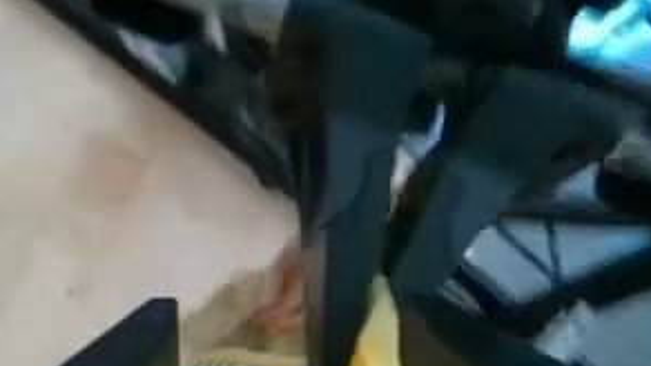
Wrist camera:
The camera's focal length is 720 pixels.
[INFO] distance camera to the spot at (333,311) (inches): 6.0
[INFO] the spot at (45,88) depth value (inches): 18.3
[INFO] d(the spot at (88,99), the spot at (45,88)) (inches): 1.3
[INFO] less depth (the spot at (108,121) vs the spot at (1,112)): spot at (1,112)
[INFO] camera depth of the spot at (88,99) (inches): 19.3
